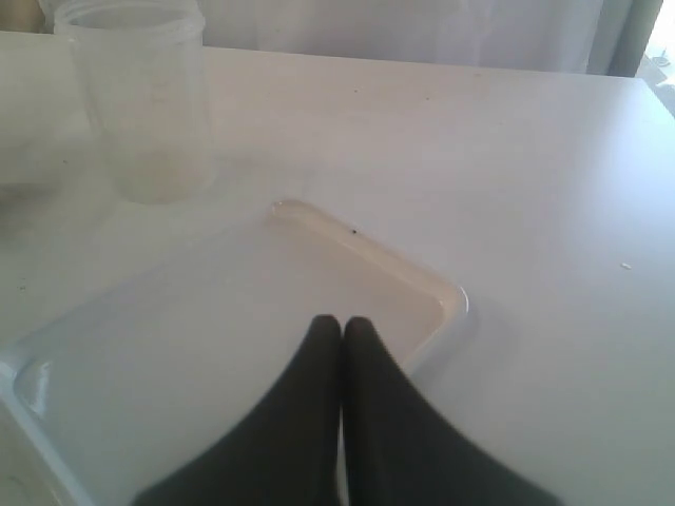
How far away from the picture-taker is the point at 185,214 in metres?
0.419

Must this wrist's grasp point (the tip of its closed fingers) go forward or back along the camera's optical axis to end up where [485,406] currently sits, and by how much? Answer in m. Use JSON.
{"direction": "forward", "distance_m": 0.161}

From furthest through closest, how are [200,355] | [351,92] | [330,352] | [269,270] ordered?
[351,92], [269,270], [200,355], [330,352]

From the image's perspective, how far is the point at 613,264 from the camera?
37.8 cm

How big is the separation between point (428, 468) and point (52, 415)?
10.69 inches

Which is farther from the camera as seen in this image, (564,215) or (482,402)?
(564,215)

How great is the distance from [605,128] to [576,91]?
0.104m

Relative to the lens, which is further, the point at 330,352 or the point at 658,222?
the point at 658,222

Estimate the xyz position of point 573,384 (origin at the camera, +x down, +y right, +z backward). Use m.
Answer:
(0.086, 0.133, -0.294)

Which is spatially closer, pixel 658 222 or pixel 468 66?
pixel 658 222

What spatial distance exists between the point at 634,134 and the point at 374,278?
0.367 meters

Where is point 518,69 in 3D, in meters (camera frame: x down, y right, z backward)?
(-0.225, 0.255, -0.732)

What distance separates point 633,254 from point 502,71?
38.5 cm

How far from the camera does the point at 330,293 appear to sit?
0.348 meters

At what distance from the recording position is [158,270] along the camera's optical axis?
36.1 centimetres

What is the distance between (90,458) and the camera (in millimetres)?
255

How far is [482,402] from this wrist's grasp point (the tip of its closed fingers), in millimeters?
190

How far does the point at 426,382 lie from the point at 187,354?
0.139 metres

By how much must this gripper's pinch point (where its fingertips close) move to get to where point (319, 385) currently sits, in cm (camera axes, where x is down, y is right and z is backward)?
(-0.8, -0.4, 3.3)

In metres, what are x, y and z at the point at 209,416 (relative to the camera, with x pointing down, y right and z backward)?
(0.098, -0.066, -0.273)

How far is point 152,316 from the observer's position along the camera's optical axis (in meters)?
0.329

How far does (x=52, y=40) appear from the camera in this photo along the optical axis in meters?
0.762

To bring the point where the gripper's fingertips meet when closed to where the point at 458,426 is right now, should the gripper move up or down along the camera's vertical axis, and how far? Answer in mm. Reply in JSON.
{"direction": "down", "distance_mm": 68}

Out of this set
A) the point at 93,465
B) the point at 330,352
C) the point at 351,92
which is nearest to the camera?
the point at 330,352

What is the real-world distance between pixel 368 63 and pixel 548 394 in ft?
1.748

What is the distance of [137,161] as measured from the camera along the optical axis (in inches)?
15.79

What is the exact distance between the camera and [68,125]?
54.0 cm
